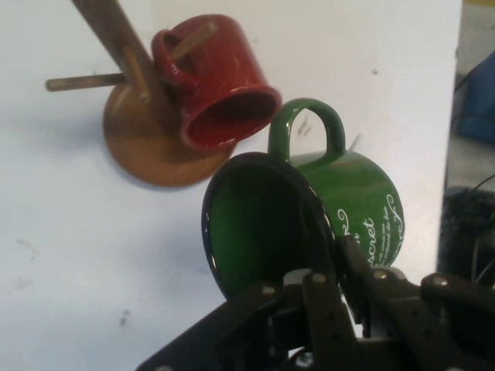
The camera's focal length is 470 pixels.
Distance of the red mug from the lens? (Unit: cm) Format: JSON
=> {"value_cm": 45.9}
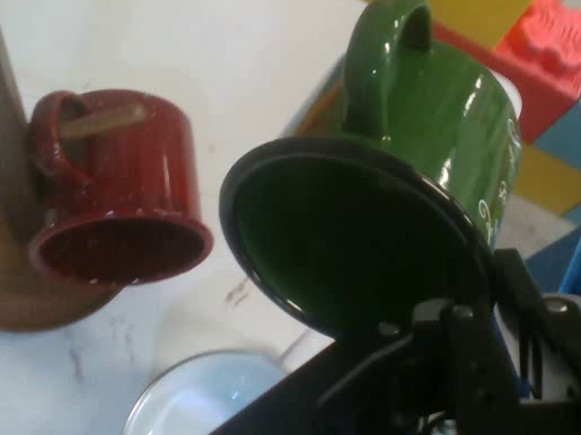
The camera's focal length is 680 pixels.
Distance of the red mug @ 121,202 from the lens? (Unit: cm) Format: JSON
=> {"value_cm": 35.2}
